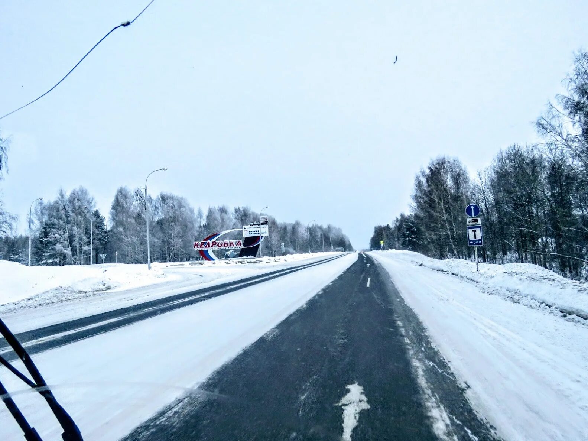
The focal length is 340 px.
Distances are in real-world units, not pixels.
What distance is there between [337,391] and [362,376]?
55 cm

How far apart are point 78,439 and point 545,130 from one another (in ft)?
71.0

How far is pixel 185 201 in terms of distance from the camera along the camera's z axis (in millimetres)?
79438

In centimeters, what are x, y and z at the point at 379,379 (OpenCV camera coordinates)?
(106, 197, 418)

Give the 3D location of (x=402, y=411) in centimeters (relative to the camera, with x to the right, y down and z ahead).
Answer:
(108, 189, 334)

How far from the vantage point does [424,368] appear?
4.56 m

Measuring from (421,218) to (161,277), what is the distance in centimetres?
3242

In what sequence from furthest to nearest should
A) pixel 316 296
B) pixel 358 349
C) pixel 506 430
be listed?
pixel 316 296 → pixel 358 349 → pixel 506 430

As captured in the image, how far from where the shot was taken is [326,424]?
3104 millimetres

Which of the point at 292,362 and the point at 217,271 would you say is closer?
the point at 292,362

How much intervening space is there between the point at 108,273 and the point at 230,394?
1922 cm

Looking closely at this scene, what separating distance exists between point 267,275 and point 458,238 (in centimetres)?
2439

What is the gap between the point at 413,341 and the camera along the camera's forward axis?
5.82 m

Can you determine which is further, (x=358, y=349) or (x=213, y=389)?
(x=358, y=349)

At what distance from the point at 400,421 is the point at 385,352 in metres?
2.12

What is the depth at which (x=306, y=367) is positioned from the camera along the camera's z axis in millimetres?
4617

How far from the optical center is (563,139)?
16625mm

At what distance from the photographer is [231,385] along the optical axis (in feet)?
13.2

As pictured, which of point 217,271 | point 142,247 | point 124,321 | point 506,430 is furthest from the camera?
point 142,247

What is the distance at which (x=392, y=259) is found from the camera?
157 feet

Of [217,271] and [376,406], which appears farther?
[217,271]

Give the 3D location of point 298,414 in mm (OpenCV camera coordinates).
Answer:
(40, 1903, 3314)

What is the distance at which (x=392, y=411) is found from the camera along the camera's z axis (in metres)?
3.35
